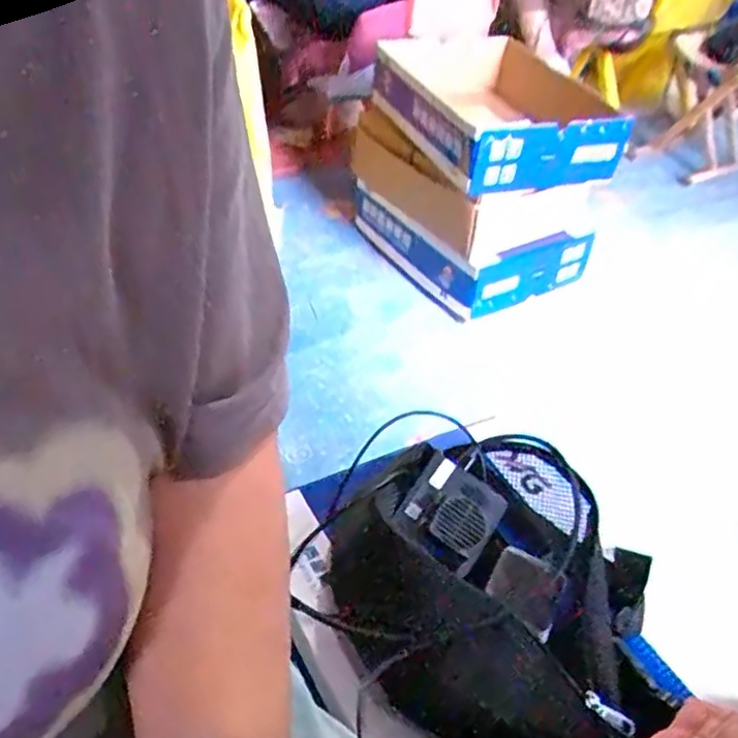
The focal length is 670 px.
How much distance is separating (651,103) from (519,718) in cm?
209.8

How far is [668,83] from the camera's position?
6.572 feet

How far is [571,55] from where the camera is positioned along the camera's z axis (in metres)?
1.827

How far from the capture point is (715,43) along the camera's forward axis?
1687 mm

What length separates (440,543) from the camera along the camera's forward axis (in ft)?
1.677

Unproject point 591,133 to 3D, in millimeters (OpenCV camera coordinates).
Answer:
(343, -362, 1027)

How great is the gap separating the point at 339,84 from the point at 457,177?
0.480 meters

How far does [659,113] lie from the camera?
2.051m

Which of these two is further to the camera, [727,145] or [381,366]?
[727,145]

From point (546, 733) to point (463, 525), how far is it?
0.150 metres

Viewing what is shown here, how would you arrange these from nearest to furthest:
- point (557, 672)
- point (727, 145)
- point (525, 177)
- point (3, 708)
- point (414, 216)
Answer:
point (3, 708) < point (557, 672) < point (525, 177) < point (414, 216) < point (727, 145)

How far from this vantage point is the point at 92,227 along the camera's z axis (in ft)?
0.667

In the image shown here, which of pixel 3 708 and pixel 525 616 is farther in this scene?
pixel 525 616

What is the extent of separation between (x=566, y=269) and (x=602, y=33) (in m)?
1.011

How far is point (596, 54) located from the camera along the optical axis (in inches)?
75.41

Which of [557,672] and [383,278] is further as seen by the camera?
[383,278]

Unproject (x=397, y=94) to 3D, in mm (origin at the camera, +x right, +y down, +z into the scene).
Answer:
(49, -476, 1156)

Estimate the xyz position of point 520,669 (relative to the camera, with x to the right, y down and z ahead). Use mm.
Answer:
(104, 206, 457)

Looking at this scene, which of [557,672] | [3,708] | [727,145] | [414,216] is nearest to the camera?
[3,708]

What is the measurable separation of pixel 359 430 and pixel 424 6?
901mm

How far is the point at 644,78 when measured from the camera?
205.8 centimetres

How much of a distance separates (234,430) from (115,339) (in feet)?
0.266

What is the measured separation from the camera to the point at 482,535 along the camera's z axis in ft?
1.699
